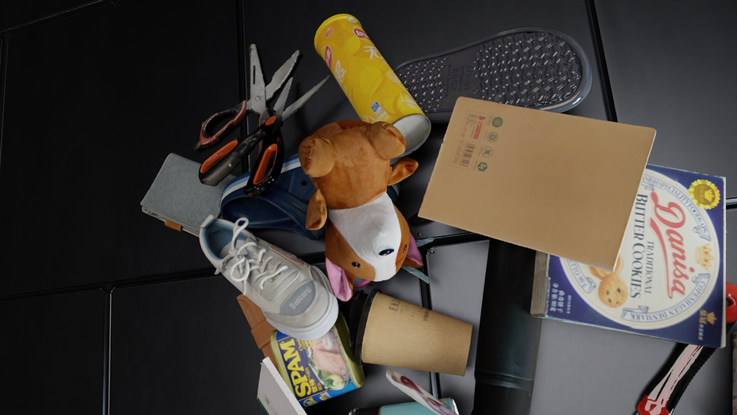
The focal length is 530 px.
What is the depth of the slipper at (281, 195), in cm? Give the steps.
Opposite edges: (223, 191), (315, 191)
True size parallel to the image plane ≈ 11.9 cm
Size in pixels = 315 − 223 = 92 px
Depth = focal length × true size ÷ size in pixels = 530 × 11.9 ÷ 92 = 68.6 cm
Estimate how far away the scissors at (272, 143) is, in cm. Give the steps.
Opposite edges: (215, 185), (329, 76)
True size parallel to the image plane ≈ 21.0 cm
Size in pixels = √((329 − 215)² + (185 − 76)²) = 158 px
Depth = focal length × true size ÷ size in pixels = 530 × 21.0 ÷ 158 = 70.4 cm
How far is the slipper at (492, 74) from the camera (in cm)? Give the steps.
Opposite edges: (401, 81), (590, 64)
True size parallel to the image plane ≈ 23.7 cm
Size in pixels = √((590 − 401)² + (81 − 64)²) = 190 px
Depth = focal length × true size ÷ size in pixels = 530 × 23.7 ÷ 190 = 66.1 cm
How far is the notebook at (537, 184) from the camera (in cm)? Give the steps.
Opposite edges: (440, 145), (634, 201)
True size parallel to the image plane ≈ 21.1 cm
Size in pixels = √((634 − 440)² + (201 − 145)²) = 202 px
Depth = focal length × true size ÷ size in pixels = 530 × 21.1 ÷ 202 = 55.4 cm
